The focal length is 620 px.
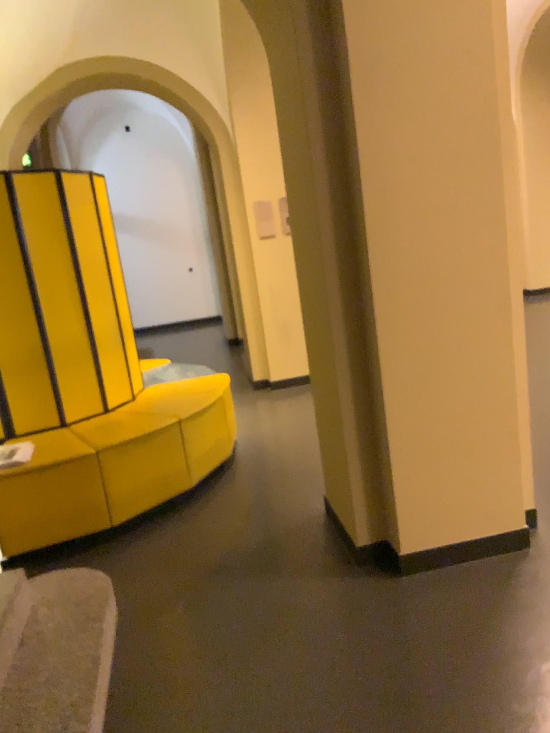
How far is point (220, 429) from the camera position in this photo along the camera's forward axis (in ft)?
12.4

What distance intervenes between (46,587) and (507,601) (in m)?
1.77

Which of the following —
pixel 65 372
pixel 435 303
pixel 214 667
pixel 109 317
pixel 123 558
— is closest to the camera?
pixel 214 667

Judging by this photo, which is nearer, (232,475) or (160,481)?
(160,481)

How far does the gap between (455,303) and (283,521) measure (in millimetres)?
1424

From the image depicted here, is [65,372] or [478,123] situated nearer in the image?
[478,123]

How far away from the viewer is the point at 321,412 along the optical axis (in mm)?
2887

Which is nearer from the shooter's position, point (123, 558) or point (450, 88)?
point (450, 88)

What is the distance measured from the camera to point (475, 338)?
237 cm

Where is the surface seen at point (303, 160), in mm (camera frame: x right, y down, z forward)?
(116, -768, 2389)

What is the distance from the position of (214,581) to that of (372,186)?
172cm

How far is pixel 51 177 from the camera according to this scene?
3410mm

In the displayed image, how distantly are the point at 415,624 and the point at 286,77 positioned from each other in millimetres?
2098

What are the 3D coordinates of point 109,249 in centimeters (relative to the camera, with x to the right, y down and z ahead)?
(-104, -69, 387)

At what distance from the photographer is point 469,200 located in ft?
7.43

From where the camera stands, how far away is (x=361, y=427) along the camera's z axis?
8.20ft

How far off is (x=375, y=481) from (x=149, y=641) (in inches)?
42.1

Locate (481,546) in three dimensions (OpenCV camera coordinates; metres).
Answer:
(0.85, 0.77, 2.53)

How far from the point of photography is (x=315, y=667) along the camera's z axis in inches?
80.2

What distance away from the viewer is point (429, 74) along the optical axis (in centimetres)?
215

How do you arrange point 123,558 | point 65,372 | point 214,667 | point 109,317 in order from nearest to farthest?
point 214,667 < point 123,558 < point 65,372 < point 109,317

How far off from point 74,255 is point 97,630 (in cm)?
218

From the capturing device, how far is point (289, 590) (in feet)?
8.14
